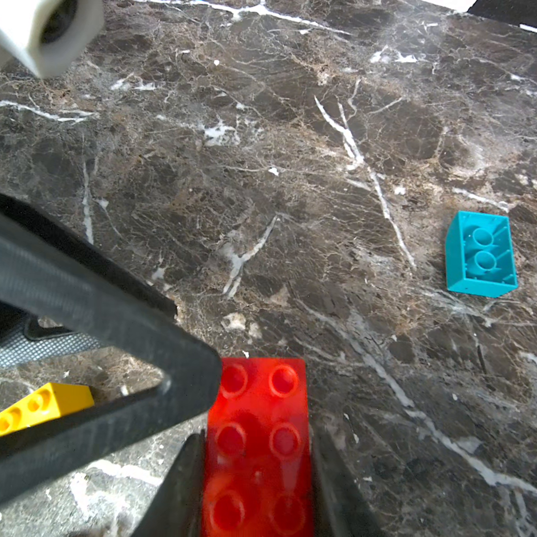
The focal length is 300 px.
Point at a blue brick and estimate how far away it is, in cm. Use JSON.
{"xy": [479, 245], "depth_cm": 19.7}
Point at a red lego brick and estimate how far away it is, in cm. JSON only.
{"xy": [258, 439], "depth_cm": 8.7}
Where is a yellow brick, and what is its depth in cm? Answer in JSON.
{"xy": [58, 399], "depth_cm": 16.1}
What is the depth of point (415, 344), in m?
0.20
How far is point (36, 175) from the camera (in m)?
0.26
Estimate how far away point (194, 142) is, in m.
0.26
